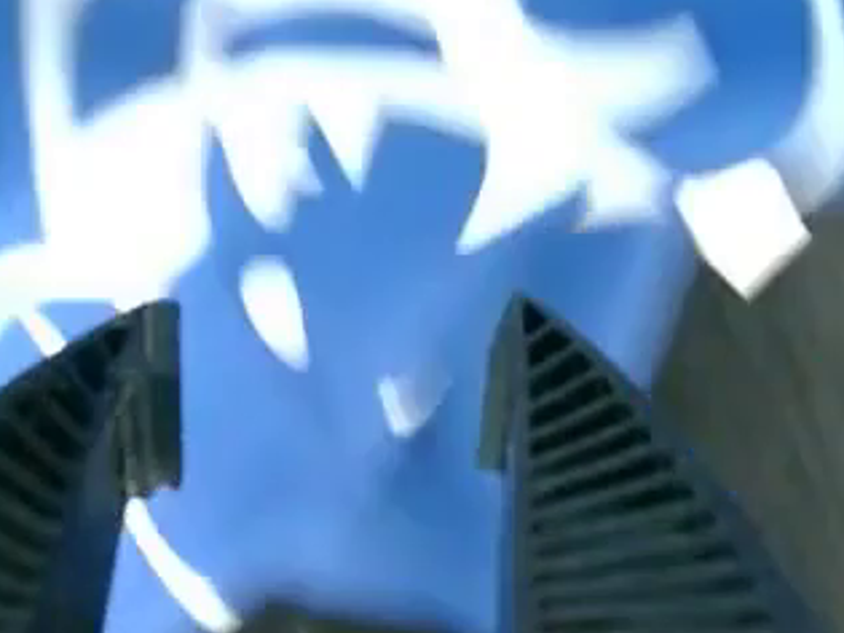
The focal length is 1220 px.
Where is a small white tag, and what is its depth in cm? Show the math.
Position in the image: (740, 215)
Edges: (716, 171), (773, 278)
Span in the image = √((773 − 716)² + (278 − 171)²) = 121 px
True span ≈ 1.8 cm
Distance = focal length × true span ÷ span in the image = 1220 × 1.8 ÷ 121 = 18.1 cm
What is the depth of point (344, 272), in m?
0.175
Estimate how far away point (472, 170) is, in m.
0.172
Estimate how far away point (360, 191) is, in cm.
17.3
